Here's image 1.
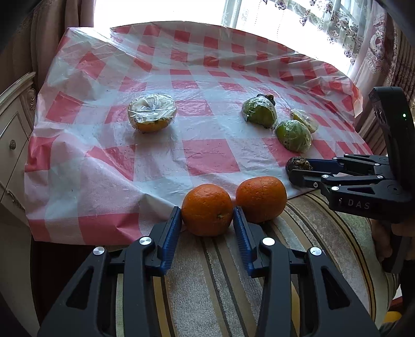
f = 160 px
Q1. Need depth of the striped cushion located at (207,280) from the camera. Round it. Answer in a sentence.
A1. Looking through the camera, the striped cushion located at (207,280) is about 9 cm away.

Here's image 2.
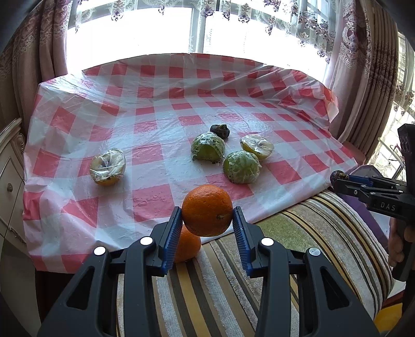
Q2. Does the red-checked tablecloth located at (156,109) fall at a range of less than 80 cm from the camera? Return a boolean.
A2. True

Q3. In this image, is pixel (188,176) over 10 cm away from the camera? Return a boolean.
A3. True

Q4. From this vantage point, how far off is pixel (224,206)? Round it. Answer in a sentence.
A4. Pixel (224,206) appears at a camera distance of 11 cm.

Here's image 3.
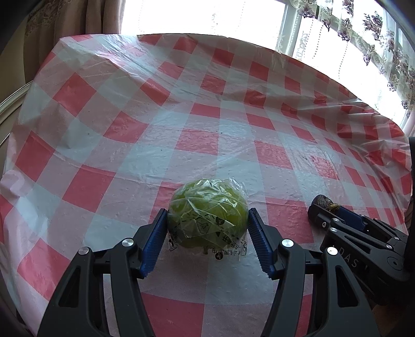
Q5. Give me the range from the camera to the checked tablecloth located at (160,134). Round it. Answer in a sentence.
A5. The checked tablecloth located at (160,134) has a depth from the camera of 23 cm.

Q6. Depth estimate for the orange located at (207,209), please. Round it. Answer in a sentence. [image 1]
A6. The distance from the camera to the orange located at (207,209) is 11 cm.

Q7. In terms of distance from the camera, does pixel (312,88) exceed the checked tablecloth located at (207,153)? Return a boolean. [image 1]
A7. True

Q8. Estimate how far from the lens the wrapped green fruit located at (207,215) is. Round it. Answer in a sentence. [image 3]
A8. The depth of the wrapped green fruit located at (207,215) is 9 cm.

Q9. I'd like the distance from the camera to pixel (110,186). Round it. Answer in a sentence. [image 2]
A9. The distance between the lens and pixel (110,186) is 22 cm.

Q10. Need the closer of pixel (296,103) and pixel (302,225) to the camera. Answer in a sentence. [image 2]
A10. Pixel (296,103) and pixel (302,225) differ in depth, and the closer of them is pixel (302,225).

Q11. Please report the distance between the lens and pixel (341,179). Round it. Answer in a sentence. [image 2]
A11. Looking through the camera, pixel (341,179) is about 17 cm away.

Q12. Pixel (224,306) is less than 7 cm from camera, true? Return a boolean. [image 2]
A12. False

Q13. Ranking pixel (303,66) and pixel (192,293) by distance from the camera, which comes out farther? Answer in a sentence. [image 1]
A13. Comparing pixel (192,293) and pixel (303,66), the more distant object is pixel (303,66).

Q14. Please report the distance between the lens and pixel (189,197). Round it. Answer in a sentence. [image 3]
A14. From where the picture was taken, pixel (189,197) is about 10 cm away.

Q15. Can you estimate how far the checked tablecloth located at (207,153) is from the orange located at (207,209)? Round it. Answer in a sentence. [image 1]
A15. The estimated distance from the checked tablecloth located at (207,153) to the orange located at (207,209) is 9 cm.

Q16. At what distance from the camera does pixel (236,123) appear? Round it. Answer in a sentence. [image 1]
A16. The distance from the camera to pixel (236,123) is 24 cm.

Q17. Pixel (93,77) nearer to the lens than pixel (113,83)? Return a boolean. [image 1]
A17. True

